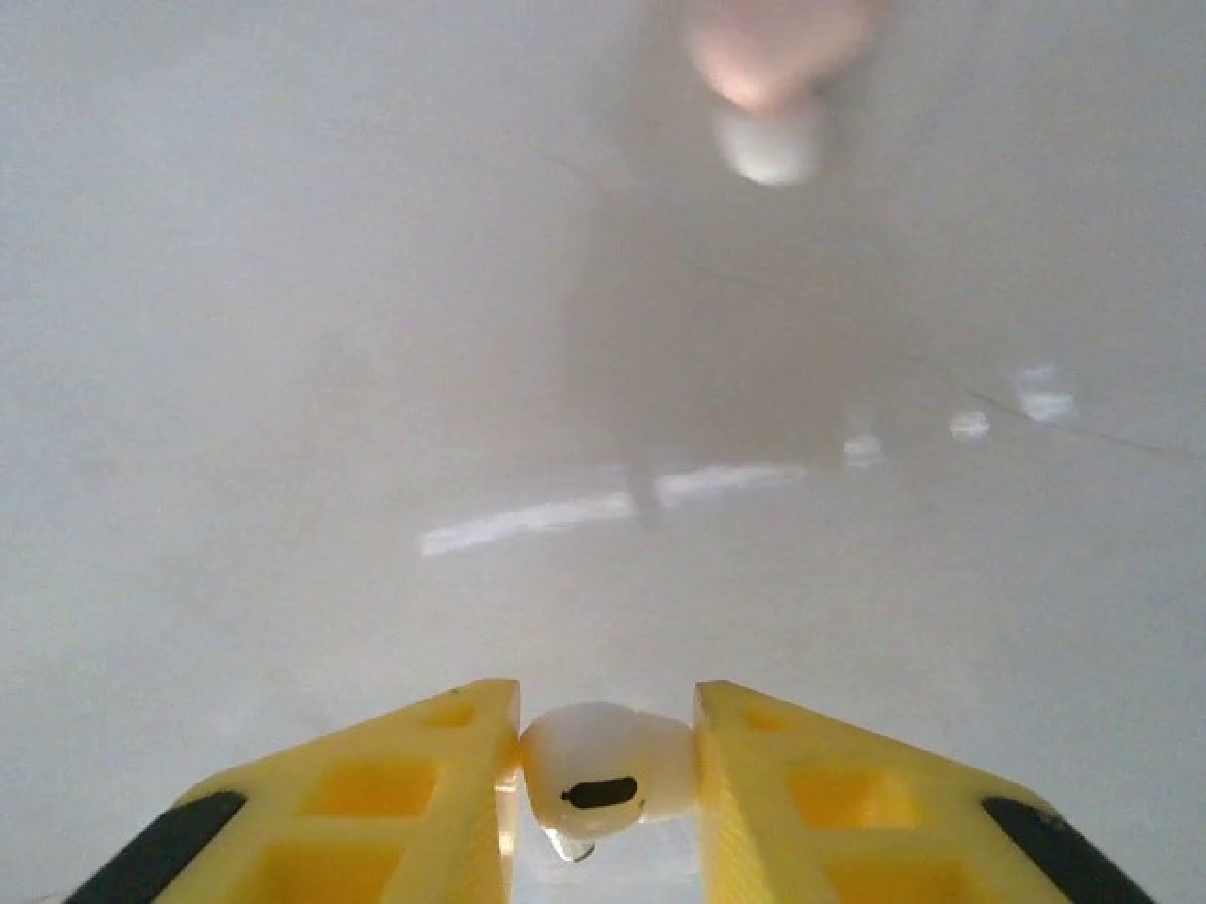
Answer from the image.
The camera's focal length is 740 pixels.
Q1. Set the gripper width for the white earbud at pixel [588, 769]: how wide is it?
A1. 14 mm

Q2. Find the depth of the white earbud at pixel [588, 769].
A2. 81 mm

Q3. How long does the white earbud at pixel [588, 769] measure from end to end?
A3. 20 mm

